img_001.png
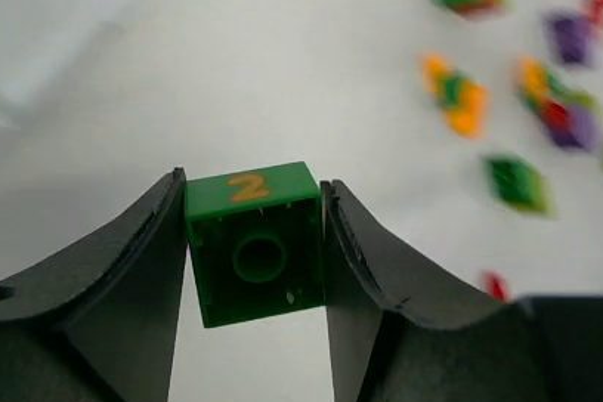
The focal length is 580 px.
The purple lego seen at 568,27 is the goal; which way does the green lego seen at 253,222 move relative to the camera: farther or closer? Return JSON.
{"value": "farther"}
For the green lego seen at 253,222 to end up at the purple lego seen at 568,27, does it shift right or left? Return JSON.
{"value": "right"}
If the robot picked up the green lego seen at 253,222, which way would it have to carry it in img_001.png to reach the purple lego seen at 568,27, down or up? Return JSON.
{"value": "up"}
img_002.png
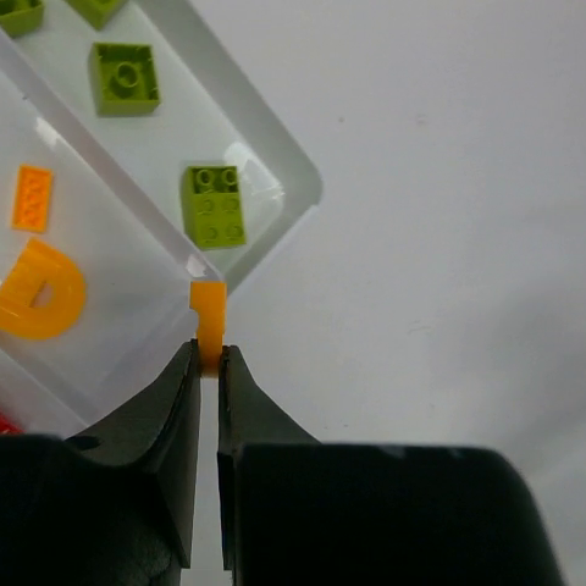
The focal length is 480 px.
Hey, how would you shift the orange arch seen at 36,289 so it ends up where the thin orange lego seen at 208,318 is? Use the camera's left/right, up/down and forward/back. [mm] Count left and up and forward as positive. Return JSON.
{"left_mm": -94, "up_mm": -9, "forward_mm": -109}
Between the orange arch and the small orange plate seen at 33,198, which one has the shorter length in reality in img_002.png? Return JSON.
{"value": "small orange plate"}
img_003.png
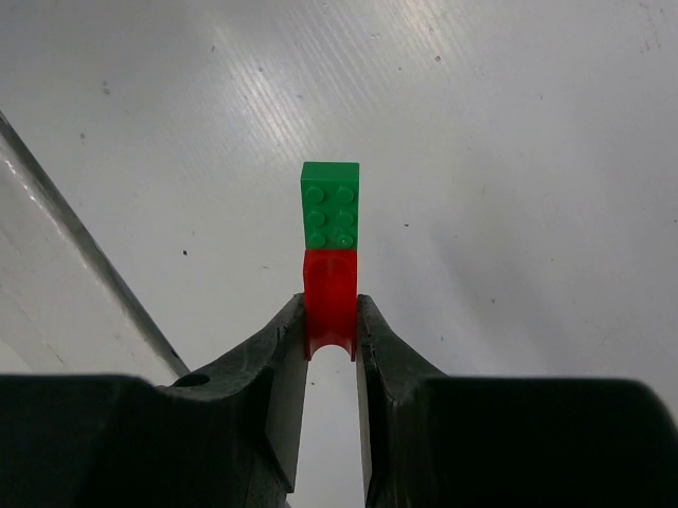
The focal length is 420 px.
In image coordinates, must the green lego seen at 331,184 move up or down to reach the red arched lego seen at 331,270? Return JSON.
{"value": "down"}
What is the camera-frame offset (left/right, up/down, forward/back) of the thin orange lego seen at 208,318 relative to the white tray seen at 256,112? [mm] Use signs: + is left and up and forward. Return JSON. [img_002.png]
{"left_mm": 22, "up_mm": -115, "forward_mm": -146}
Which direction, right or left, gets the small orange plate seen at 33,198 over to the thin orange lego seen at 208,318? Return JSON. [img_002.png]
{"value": "right"}
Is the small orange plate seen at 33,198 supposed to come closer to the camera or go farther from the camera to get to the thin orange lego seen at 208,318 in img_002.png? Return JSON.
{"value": "closer"}
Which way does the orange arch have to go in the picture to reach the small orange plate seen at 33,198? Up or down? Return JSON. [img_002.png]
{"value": "up"}
